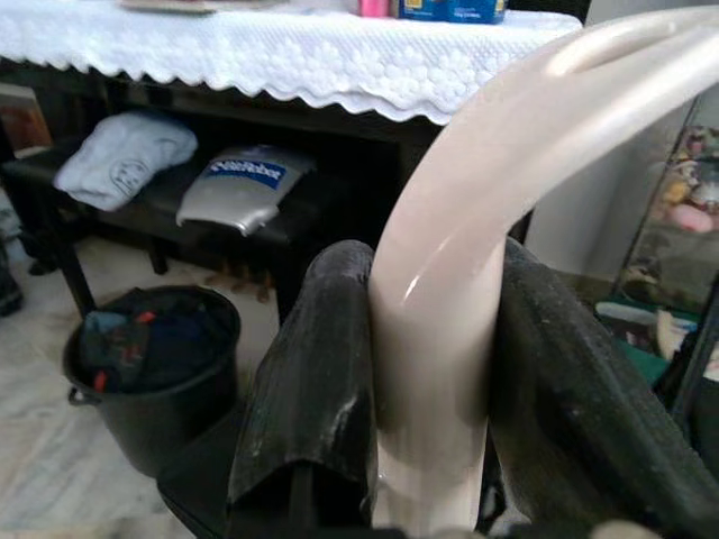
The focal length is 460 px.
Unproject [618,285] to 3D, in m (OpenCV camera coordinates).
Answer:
(0.580, 0.054, 1.020)

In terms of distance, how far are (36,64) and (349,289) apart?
106.6 cm

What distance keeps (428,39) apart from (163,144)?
568mm

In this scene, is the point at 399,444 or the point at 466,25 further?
the point at 466,25

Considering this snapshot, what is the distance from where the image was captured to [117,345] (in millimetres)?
794

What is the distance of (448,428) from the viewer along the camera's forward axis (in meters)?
0.076

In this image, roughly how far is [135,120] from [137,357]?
46.4cm

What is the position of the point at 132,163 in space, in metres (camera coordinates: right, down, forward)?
(-0.426, -0.183, 0.844)

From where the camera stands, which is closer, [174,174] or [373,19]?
[373,19]

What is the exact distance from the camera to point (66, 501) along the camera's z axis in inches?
33.29

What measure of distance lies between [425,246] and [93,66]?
950mm

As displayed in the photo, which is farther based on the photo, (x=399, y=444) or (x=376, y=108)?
(x=376, y=108)

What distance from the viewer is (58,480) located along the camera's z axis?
2.874 ft

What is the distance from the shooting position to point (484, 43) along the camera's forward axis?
557mm

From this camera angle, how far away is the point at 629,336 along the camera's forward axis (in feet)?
3.061

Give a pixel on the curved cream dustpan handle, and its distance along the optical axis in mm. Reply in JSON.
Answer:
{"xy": [449, 326], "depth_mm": 64}

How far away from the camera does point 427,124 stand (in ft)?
2.063

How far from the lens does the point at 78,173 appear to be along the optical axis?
826 mm
